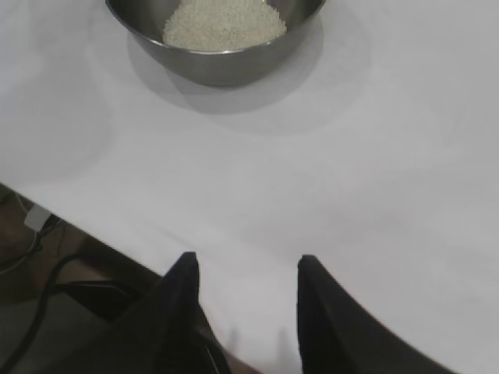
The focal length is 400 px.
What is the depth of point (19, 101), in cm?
33.1
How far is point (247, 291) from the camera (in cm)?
26.7
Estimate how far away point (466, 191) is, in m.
0.299
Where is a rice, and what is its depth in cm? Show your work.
Position in the image: (224, 25)
Edge pixels: (164, 26), (286, 26)
Span in the image = 286 − 164 = 122 px
Real span ≈ 10.8 cm
Distance from the camera = focal length × real span ÷ span in the image = 400 × 10.8 ÷ 122 = 35.4 cm
